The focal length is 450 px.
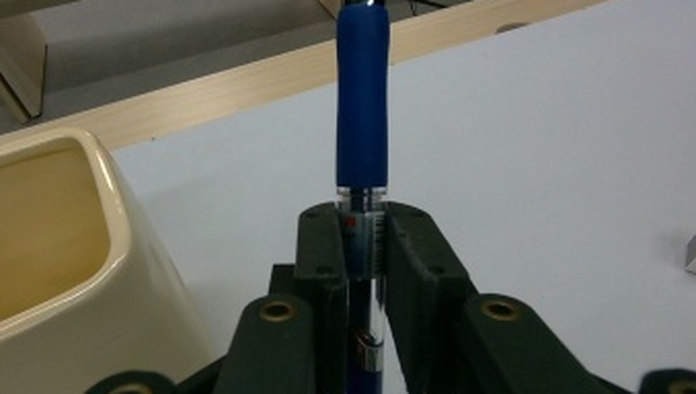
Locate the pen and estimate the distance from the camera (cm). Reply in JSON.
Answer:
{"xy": [362, 117], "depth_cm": 9.1}

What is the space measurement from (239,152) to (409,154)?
0.390 ft

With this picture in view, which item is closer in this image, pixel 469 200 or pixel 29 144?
pixel 29 144

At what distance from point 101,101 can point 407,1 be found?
1.216m

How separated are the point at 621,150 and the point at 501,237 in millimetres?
118

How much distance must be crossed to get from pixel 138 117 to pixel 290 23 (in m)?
1.582

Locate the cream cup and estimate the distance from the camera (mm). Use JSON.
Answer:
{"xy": [21, 261], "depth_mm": 176}

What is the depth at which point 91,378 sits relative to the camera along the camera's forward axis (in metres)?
0.128

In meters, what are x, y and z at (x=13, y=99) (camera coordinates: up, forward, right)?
(0.319, 1.395, -1.092)

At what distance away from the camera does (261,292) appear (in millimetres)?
237

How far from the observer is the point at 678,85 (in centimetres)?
35.5

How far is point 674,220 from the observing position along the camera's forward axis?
0.267 m

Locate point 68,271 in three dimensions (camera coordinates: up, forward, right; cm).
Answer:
(-3.3, 18.9, -12.4)

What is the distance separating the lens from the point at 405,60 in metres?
0.380

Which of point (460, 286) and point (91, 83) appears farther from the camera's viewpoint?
point (91, 83)

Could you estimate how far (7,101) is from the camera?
1.390 meters

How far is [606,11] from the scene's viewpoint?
0.423 metres

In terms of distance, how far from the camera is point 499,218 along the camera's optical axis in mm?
268

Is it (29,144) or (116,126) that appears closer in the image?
(29,144)
